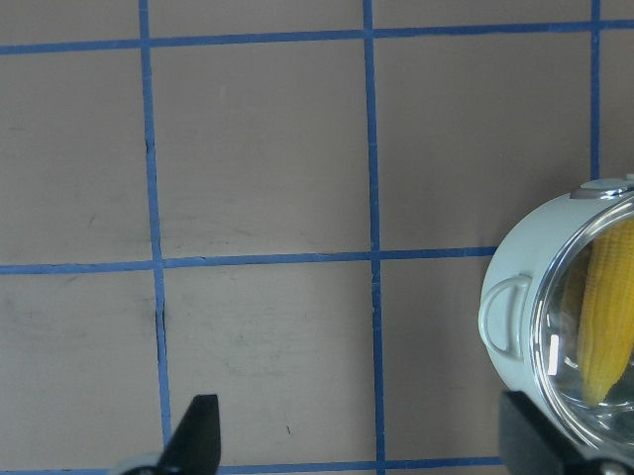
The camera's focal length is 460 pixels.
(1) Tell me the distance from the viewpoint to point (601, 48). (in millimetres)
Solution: around 489 millimeters
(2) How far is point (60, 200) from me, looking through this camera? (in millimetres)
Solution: around 502 millimeters
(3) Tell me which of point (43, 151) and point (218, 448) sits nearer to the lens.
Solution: point (218, 448)
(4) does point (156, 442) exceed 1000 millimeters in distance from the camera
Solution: no
